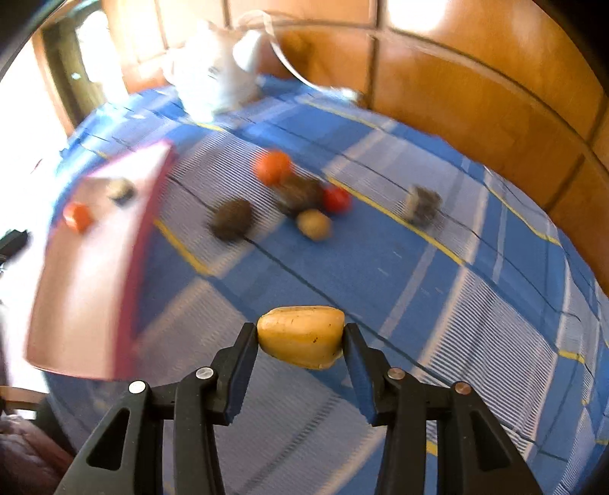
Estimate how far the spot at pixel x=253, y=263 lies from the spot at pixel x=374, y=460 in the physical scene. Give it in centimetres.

It comes to 17.8 cm.

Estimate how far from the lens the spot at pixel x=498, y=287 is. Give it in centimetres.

Close to 16.9 cm.

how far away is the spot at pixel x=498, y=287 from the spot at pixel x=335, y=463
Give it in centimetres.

approx 21.3 cm

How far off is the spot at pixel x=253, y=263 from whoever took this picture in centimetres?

19.0 cm.

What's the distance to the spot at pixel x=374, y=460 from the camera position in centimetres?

Estimated at 11.1 cm.

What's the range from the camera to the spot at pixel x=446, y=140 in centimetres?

30.3 cm from the camera.

